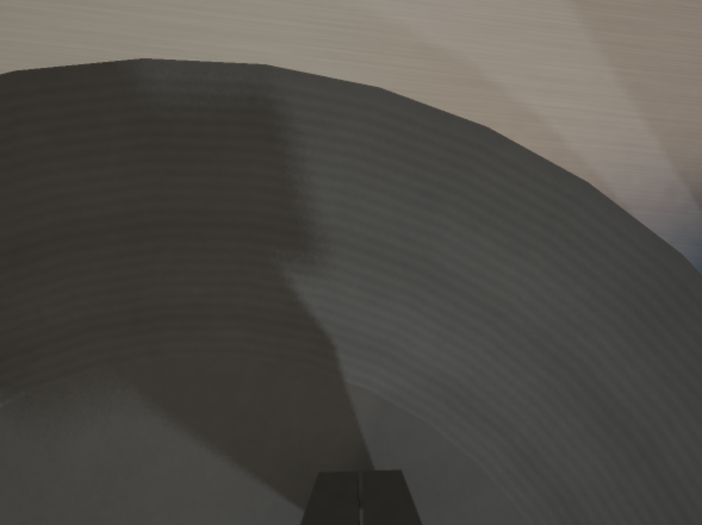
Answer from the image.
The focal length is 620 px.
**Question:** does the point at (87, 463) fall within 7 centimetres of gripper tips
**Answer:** Yes

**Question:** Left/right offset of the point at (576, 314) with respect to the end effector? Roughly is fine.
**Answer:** 4 centimetres right

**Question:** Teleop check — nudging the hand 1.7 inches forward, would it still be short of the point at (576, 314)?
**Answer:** No

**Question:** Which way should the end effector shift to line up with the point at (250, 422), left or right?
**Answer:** Left

